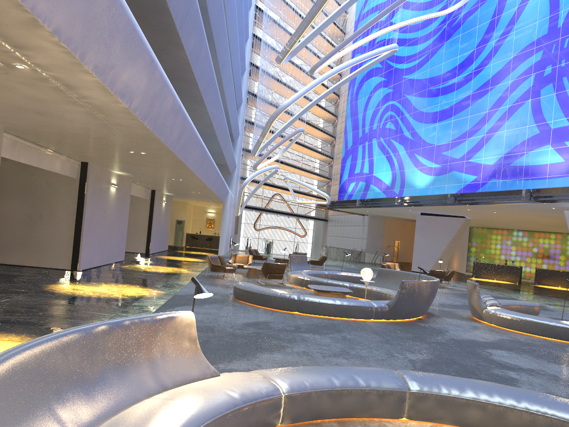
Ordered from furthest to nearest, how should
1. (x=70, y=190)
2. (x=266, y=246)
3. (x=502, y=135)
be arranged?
(x=266, y=246) > (x=502, y=135) > (x=70, y=190)

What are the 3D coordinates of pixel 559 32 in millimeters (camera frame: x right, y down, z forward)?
(12665, -9094, 22653)

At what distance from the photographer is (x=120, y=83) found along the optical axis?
6.67 meters

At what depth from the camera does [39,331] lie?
736 centimetres

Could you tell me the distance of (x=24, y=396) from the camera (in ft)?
9.13

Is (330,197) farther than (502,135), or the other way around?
(330,197)

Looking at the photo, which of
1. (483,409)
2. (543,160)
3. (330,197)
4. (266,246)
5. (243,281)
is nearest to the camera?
(483,409)

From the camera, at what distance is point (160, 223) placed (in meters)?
28.2

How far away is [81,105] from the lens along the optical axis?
7.59 meters

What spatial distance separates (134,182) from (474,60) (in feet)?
65.0

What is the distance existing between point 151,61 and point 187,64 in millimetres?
8474

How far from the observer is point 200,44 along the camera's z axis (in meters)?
12.8

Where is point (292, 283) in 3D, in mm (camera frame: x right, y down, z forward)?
(261, 1844, 17165)

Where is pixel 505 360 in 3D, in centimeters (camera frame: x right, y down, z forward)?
(378, 221, 840)

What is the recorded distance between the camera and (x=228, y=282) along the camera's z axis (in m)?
16.2

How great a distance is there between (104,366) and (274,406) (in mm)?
1533

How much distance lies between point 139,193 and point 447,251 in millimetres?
20652

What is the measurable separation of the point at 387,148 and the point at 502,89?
35.1 ft

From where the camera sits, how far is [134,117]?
8.04 meters

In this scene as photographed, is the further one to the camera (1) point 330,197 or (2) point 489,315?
(1) point 330,197

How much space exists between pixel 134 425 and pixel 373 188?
34633 mm

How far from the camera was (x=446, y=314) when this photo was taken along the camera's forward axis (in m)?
13.5

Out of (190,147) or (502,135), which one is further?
(502,135)
